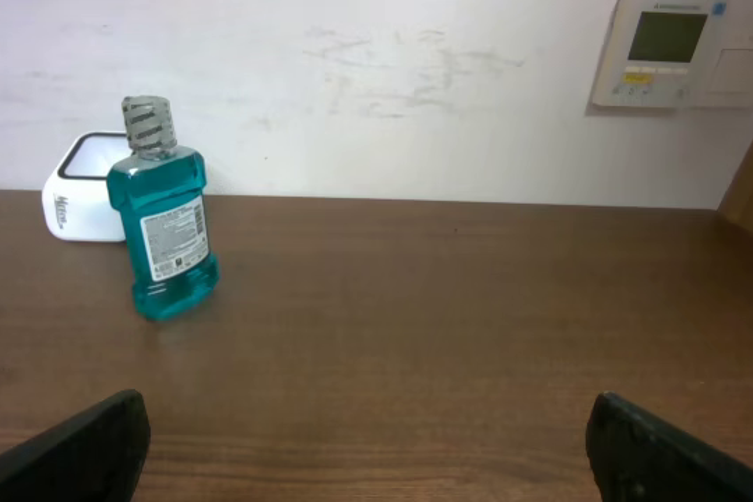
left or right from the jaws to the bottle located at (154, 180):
left
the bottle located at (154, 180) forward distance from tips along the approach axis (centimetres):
25.1
